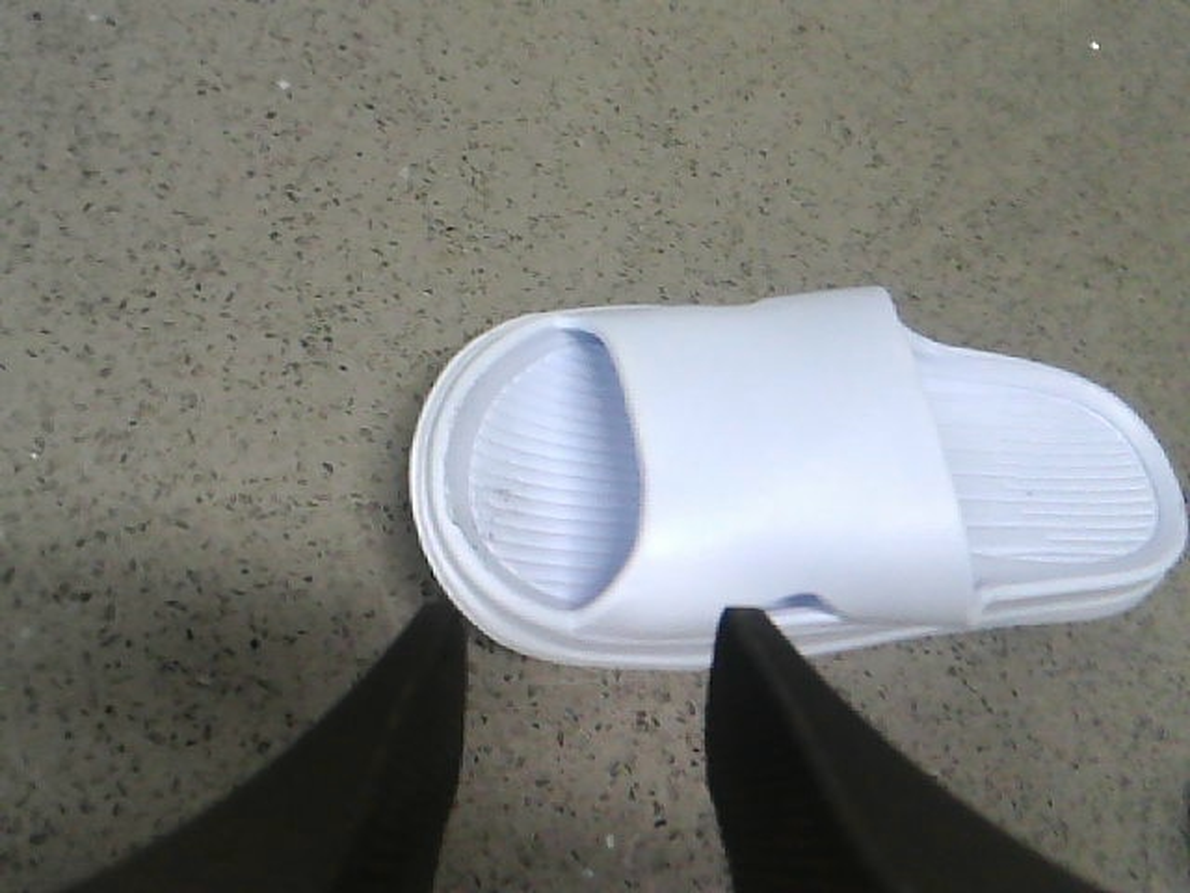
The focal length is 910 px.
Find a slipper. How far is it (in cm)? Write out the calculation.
Location: (629, 473)
Edge pixels: (783, 298), (809, 652)
Apparent span = sqrt((809 - 783)**2 + (652 - 298)**2) = 355 px
Real span ~ 9.2 cm
Depth = focal length * real span / apparent span = 910 * 9.2 / 355 = 23.6 cm
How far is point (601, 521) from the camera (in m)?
0.215
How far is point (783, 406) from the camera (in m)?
0.218
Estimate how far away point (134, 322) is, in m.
0.228
